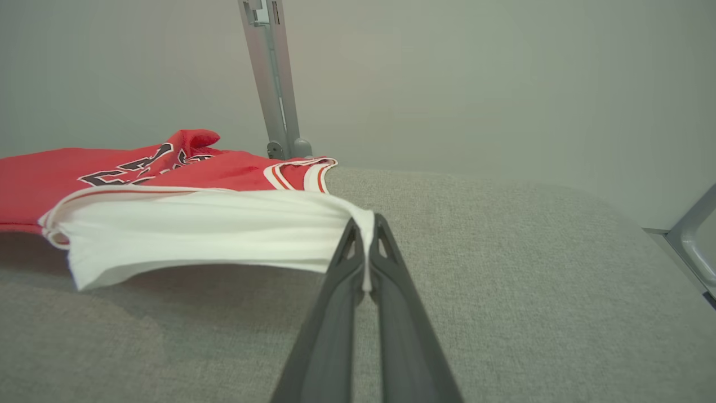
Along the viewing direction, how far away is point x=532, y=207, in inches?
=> 10.9 inches
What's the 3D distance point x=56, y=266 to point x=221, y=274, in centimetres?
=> 12.9 centimetres
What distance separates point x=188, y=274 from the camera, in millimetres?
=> 196 millimetres
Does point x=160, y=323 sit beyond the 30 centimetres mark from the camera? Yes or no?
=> no
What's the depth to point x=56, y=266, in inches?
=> 7.7 inches
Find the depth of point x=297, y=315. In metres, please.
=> 0.176 metres
